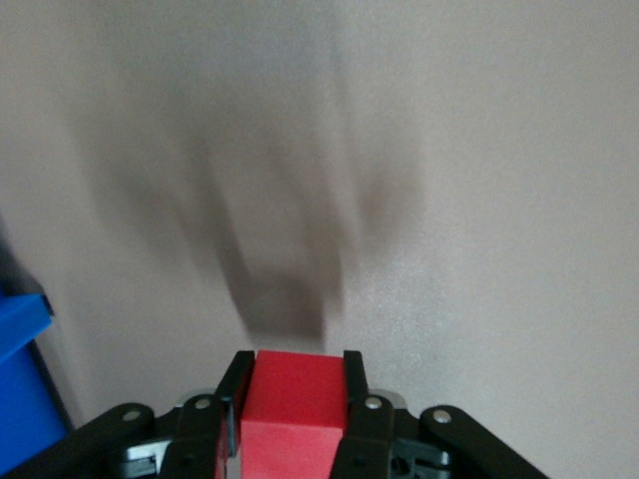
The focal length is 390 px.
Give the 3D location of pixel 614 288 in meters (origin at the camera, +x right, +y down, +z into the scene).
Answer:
(0.128, 0.020, 0.168)

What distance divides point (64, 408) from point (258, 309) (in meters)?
0.119

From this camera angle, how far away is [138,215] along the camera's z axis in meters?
0.171

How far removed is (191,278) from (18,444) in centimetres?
10.6

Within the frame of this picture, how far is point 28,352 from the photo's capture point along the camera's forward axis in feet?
0.599

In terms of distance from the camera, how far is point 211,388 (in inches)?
7.93

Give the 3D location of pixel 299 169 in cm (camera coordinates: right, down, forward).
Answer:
(-1.0, -3.1, 16.0)

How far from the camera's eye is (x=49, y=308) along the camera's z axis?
18.4 cm

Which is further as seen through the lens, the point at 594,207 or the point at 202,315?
the point at 202,315

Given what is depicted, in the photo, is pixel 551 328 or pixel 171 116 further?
pixel 551 328

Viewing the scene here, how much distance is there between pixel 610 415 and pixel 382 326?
0.125 meters

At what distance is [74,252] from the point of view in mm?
180

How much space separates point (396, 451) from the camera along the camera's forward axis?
0.105 metres

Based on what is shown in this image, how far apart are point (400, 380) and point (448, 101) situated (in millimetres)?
132

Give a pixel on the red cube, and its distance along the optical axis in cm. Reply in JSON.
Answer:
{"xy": [295, 404], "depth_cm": 12.4}

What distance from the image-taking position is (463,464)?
9.3cm

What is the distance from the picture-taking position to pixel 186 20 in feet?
0.470
